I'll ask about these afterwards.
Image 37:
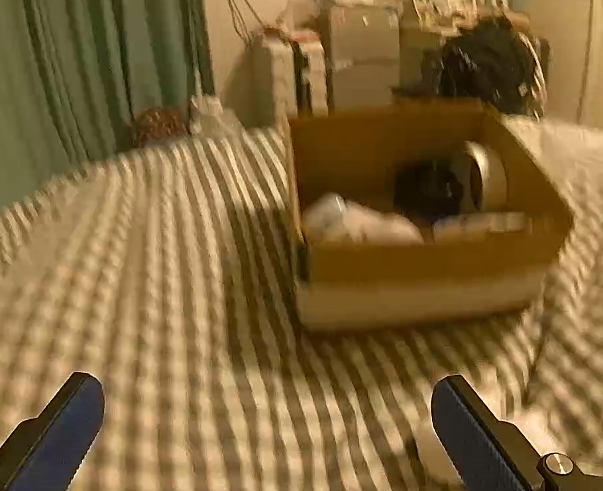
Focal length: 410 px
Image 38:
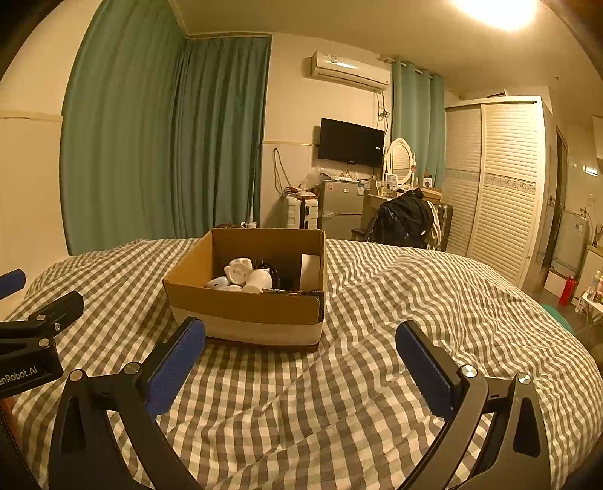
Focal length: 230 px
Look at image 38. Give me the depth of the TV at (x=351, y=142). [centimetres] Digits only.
222.1

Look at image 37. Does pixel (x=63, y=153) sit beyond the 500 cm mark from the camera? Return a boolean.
False

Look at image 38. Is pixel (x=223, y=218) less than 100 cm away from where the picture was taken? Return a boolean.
False

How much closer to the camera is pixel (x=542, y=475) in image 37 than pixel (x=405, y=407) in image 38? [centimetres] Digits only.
8.4

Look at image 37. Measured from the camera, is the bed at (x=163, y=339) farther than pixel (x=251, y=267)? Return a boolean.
False

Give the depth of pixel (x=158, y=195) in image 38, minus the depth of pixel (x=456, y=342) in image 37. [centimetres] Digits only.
142.3

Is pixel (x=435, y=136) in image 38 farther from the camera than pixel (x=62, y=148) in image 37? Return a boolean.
True

